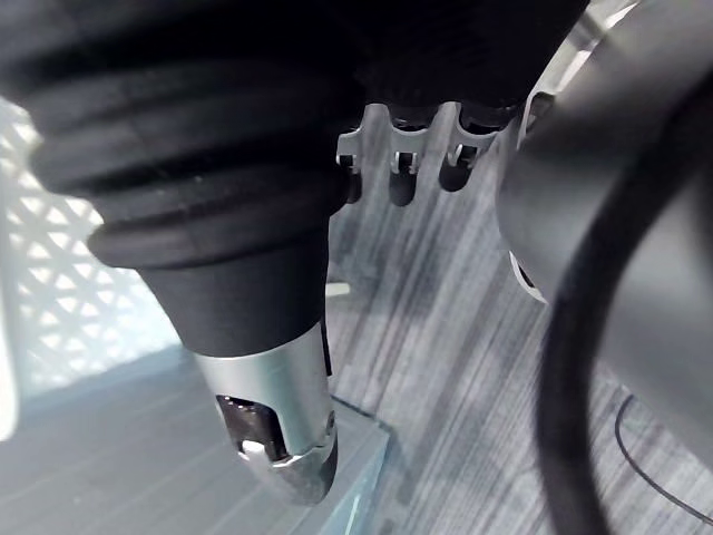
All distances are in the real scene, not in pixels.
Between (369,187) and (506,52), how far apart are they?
1.919ft

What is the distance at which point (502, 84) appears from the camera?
8.4cm

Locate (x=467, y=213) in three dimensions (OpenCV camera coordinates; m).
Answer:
(0.207, -0.115, 0.583)

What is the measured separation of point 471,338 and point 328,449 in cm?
56.1

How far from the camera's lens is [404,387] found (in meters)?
0.651

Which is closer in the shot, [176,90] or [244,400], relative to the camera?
[176,90]

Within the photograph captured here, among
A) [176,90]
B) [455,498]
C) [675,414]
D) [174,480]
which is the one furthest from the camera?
[455,498]

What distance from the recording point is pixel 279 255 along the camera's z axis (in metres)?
0.059

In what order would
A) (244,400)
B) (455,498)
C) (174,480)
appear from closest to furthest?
(244,400), (174,480), (455,498)

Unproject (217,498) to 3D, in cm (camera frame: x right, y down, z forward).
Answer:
(-17.4, 29.4, 44.8)

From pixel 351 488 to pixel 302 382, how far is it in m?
0.548

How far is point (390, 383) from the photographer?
0.660 metres

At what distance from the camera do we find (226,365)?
0.066 meters

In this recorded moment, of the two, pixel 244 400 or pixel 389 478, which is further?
pixel 389 478

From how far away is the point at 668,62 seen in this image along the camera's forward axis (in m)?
0.122

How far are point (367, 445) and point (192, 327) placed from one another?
66.5cm

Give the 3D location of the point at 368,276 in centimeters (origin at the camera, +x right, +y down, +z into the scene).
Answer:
(4.0, -0.5, 66.0)

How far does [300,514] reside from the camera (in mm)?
456

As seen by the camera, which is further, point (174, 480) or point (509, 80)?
point (174, 480)

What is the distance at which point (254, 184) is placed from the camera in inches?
2.06

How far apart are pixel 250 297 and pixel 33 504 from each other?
1.725 ft

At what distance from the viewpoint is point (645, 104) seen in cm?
12.7

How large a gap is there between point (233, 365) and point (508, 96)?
0.313 feet
